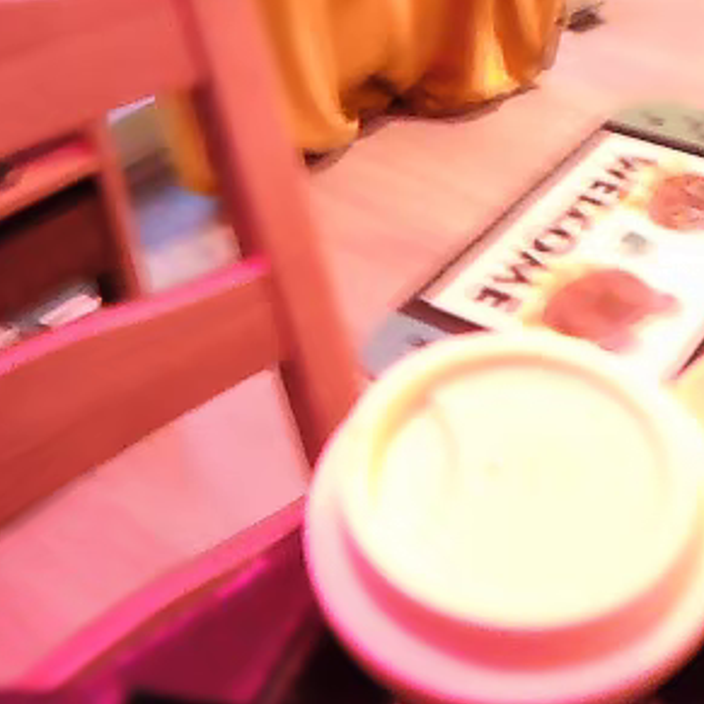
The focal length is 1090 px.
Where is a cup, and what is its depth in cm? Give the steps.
Position in the image: (521, 528)
Opposite edges: (314, 476), (690, 655)
Size in the image = √((690 − 314)² + (655 − 476)²) = 416 px
Actual size ≈ 3.5 cm
Depth = focal length × actual size ÷ size in the image = 1090 × 3.5 ÷ 416 = 9.2 cm
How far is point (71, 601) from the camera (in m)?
1.235
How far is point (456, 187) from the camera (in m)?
1.910
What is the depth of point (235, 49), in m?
0.429
